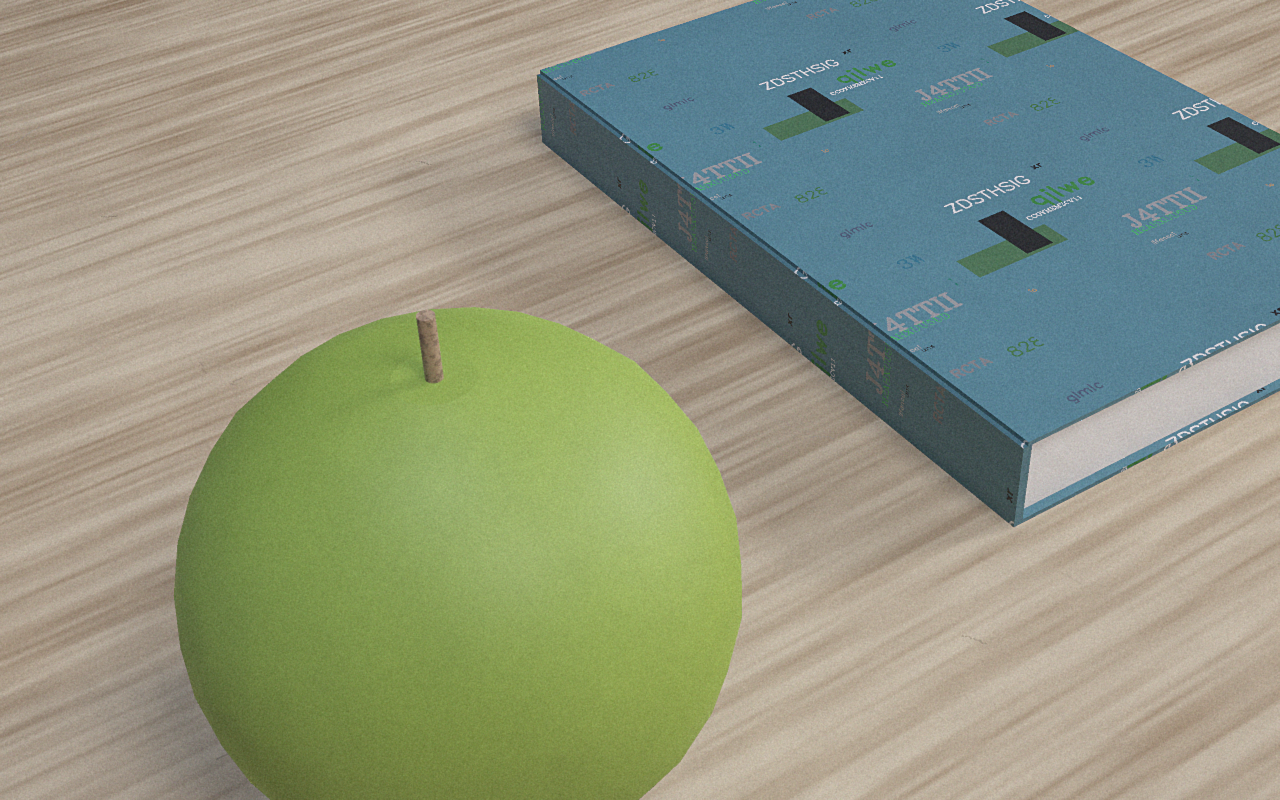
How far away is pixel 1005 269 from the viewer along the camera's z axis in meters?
0.343

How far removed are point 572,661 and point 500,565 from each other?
15mm

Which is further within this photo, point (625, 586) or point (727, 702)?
point (727, 702)

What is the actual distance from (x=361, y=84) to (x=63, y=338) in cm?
12.1

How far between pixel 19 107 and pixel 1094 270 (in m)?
0.279

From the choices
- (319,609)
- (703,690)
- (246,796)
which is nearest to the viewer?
(319,609)

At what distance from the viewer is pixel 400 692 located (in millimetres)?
215

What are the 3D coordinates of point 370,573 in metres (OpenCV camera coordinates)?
(-0.033, 0.021, 0.215)

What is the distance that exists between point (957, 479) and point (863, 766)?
7.1 centimetres

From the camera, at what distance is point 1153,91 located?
39.7 centimetres

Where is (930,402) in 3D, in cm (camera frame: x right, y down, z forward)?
(5.4, 0.0, 32.2)

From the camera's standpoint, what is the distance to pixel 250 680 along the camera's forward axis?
8.76 inches

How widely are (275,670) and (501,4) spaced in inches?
12.09

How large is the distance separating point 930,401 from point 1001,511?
24 mm

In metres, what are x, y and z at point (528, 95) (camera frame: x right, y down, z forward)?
(-0.029, -0.078, 0.447)

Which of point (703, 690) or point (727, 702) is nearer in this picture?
point (703, 690)

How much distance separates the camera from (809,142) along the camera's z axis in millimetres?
385

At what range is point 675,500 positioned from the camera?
9.09 inches

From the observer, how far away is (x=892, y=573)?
0.305 m

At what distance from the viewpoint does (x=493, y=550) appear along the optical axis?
21.6cm

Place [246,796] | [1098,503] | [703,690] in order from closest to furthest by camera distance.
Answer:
[703,690] < [246,796] < [1098,503]

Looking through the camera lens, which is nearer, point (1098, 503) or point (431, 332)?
point (431, 332)

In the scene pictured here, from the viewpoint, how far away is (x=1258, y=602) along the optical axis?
11.67 inches
